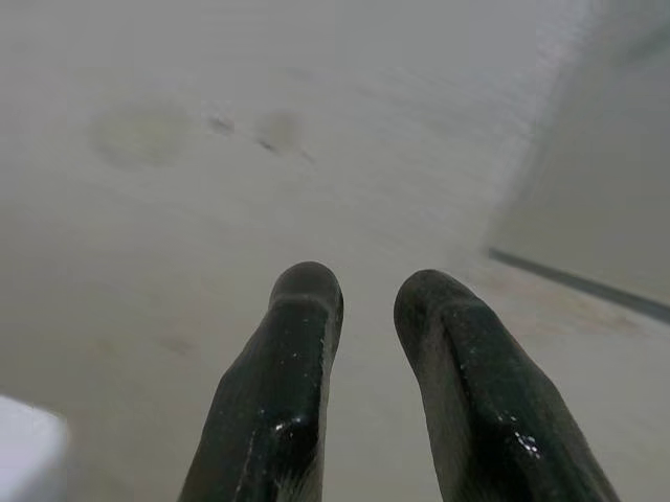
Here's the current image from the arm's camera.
Which object, pixel [210, 435] or pixel [136, 123], has more distance to the camera? Tell me briefly.

For pixel [210, 435] versus pixel [136, 123], the deeper object is pixel [136, 123].

which one closer to camera, pixel [521, 70] or pixel [393, 240]? Tell me briefly.

Comparing pixel [521, 70] and pixel [393, 240], the smaller distance from the camera belongs to pixel [521, 70].

Tell me how far into the scene pixel [541, 21] sits, measured from the camera. I need it in inches. Tell me briefly.

Pixel [541, 21] is at a depth of 7.8 in.

